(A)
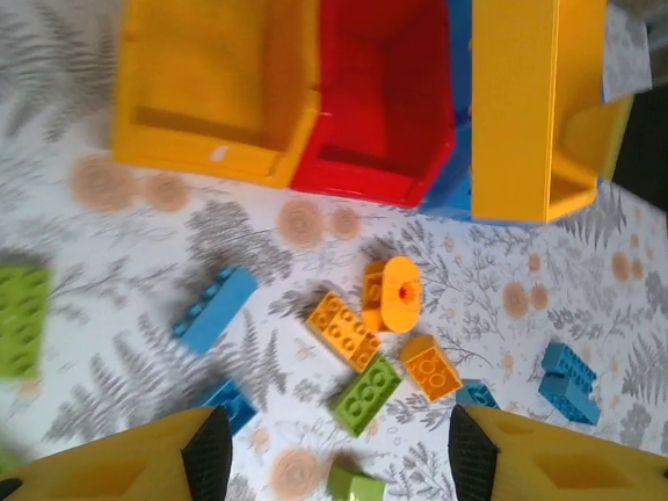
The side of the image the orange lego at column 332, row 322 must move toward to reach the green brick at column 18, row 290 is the left.
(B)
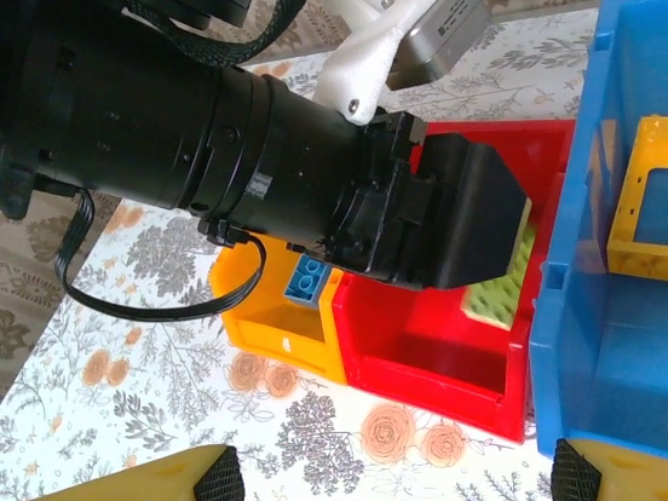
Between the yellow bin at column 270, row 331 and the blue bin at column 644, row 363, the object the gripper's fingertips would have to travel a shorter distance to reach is the blue bin.
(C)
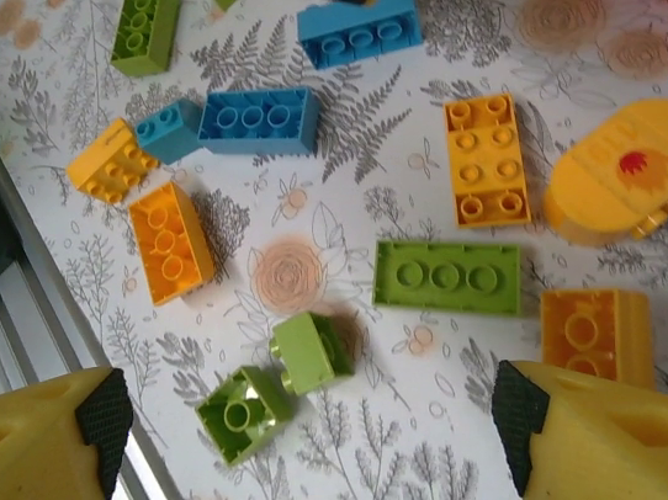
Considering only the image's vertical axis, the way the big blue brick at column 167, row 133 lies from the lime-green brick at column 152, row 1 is down.
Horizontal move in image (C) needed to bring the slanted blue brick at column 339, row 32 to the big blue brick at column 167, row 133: left.
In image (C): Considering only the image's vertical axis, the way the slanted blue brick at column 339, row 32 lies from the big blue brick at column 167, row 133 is up.
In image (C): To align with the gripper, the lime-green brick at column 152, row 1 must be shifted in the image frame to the right.
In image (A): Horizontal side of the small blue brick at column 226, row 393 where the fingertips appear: right
